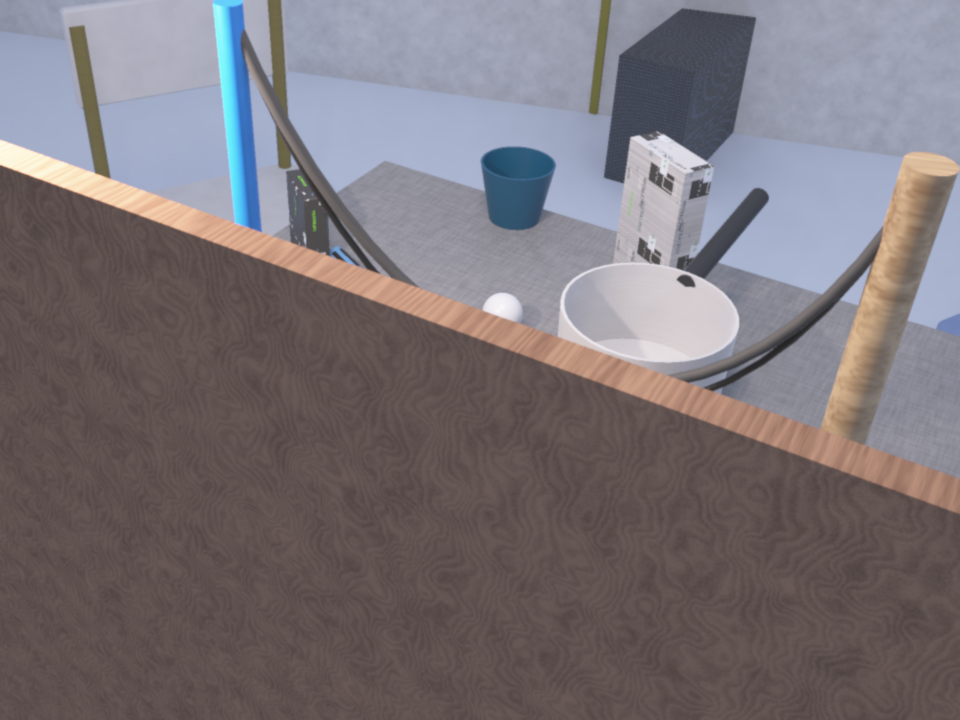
Work out how much farther the box at pixel 306,215 lies from the camera than the spot at 395,684 does. Measure in m. No need to be exact.
0.5 m

Work out how much farther the spot at 844,138 lies from the camera than the cup at pixel 516,195 does. Measure in m. No need to be exact.
2.3 m

Work out how much farther the spot at 456,194 lies from the camera than the spot at 594,314 does. Measure in m. No need to be exact.
0.3 m

Work out how much farther the spot at 513,194 lies from the camera than the spot at 38,223 does. Measure in m. No need to be exact.
0.7 m

Tell me the distance between the camera and the spot at 529,252. Measure in m. No need to be exact.
1.3 m

